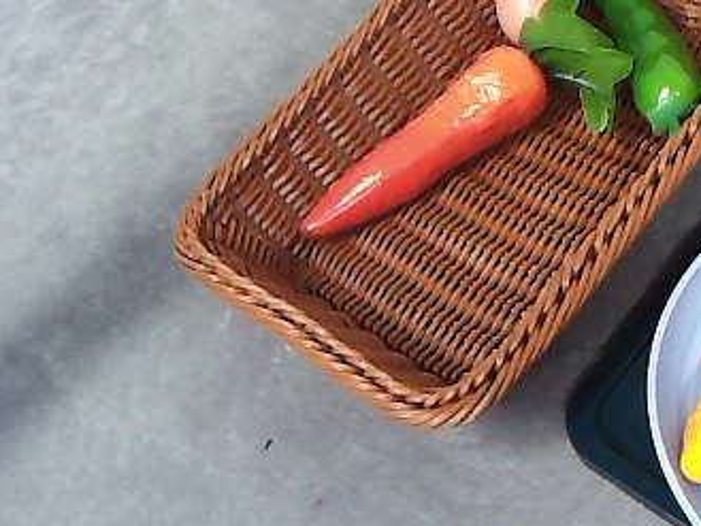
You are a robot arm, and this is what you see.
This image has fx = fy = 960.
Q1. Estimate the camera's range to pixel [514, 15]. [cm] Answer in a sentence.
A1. The depth of pixel [514, 15] is 48.4 cm.

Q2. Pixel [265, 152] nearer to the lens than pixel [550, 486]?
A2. Nope.

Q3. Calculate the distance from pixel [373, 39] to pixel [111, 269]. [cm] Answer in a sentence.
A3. The distance from pixel [373, 39] to pixel [111, 269] is 19.8 cm.

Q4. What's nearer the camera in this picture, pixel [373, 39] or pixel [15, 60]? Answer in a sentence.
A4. Measured from the camera, the closer of pixel [373, 39] and pixel [15, 60] is pixel [373, 39].

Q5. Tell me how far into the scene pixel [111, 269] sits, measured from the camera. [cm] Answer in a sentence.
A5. Pixel [111, 269] sits 56.0 cm from the camera.

